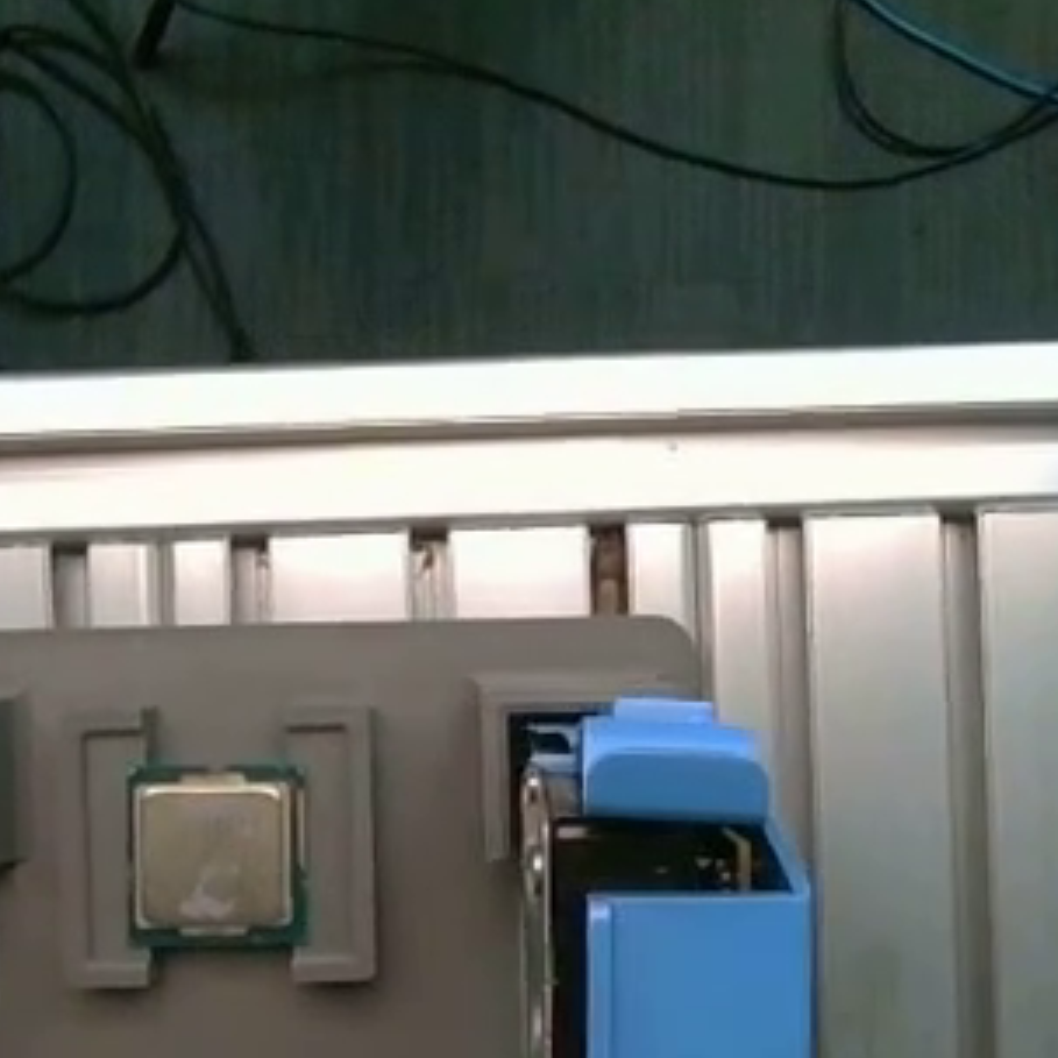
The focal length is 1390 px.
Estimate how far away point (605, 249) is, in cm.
114.4
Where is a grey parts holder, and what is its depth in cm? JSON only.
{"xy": [392, 996], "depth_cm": 29.8}
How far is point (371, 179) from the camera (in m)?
1.14
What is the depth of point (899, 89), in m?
1.16
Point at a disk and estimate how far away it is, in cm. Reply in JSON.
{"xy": [696, 1014], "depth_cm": 11.7}
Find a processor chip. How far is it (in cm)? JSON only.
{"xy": [214, 850], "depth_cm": 28.6}
